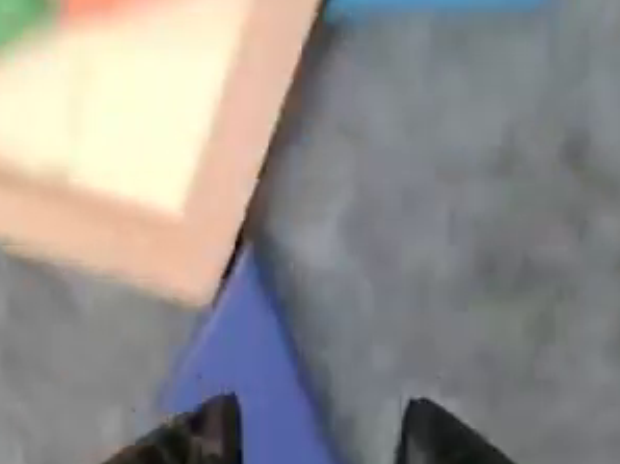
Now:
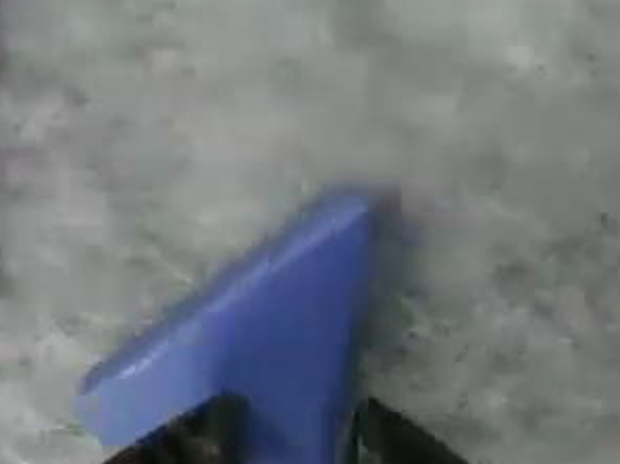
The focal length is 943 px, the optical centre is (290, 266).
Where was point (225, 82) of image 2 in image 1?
[456, 172]
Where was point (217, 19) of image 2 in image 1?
[466, 132]
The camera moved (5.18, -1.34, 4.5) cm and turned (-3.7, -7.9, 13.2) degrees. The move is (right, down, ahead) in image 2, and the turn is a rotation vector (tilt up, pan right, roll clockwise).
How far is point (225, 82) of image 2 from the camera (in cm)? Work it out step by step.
In image 1: (456, 172)
Lens distortion: small
Without the rotation = (456, 172) rotated by (3.7, 7.9, -13.2) degrees = (561, 54)
Shift in x = 561 - 225 = 336 px
Pixels from centre = 561 - 290 = 271 px
Depth = (focal length × move right - pixels from centre × move ahead) / shift = (943 × 5.18 - 271 × 4.5) / 336 = (4884.74 - 1219.5) / 336 = 3665.24 / 336 = 10.9 cm
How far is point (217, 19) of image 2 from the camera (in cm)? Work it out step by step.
In image 1: (466, 132)
Lens distortion: small
Without the rotation = (466, 132) rotated by (3.7, 7.9, -13.2) degrees = (562, 10)
Shift in x = 562 - 217 = 345 px
Pixels from centre = 562 - 290 = 272 px
Depth = (focal length × move right - pixels from centre × move ahead) / shift = (943 × 5.18 - 272 × 4.5) / 345 = (4884.74 - 1224) / 345 = 3660.74 / 345 = 10.6 cm
